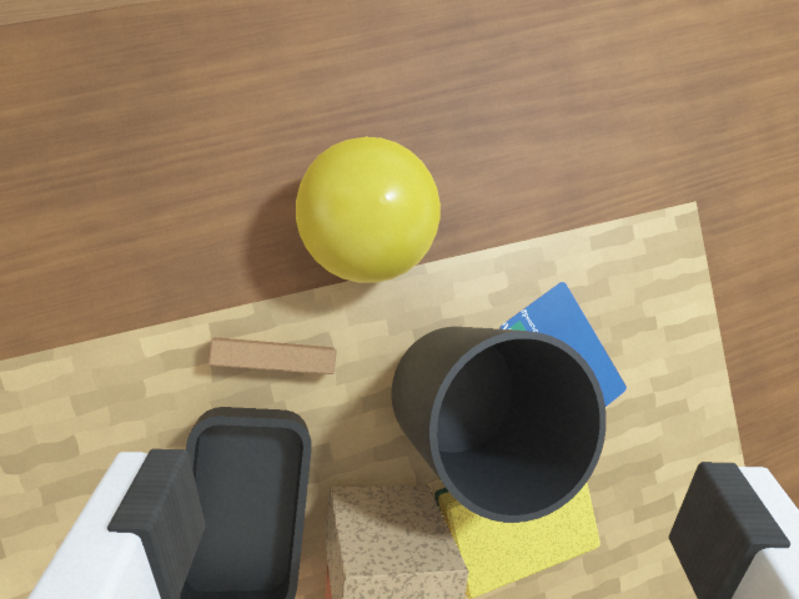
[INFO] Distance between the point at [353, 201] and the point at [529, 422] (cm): 16.2 cm
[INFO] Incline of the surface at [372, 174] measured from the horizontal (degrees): 22°
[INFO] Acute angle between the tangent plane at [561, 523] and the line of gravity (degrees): 90°
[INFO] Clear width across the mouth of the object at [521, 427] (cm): 7.9 cm
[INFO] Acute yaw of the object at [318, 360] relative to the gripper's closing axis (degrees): 5°
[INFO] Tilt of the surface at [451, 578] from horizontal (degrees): 12°
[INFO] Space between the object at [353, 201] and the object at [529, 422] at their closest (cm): 4.0 cm
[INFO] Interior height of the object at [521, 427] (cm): 8.5 cm
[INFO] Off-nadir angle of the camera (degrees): 14°
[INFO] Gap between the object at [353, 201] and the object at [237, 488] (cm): 7.9 cm
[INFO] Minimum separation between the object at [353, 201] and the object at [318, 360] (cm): 4.0 cm
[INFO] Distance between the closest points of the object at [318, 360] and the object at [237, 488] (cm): 2.4 cm
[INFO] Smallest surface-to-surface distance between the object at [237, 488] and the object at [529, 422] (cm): 4.9 cm
